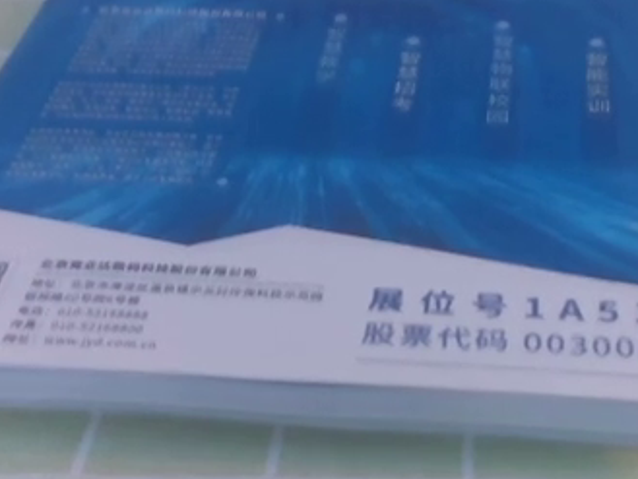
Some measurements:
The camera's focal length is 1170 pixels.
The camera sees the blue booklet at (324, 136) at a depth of 340 mm.
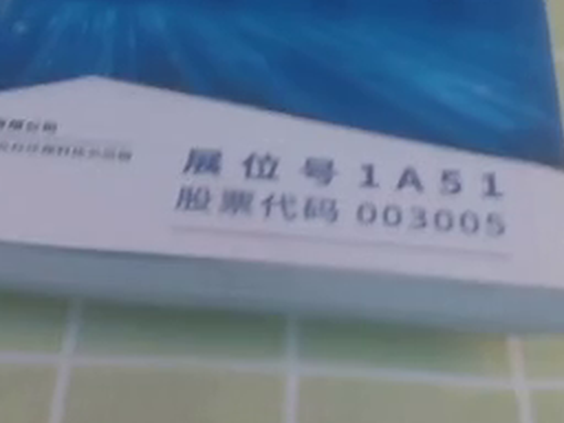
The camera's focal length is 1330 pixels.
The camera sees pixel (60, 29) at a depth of 321 mm.
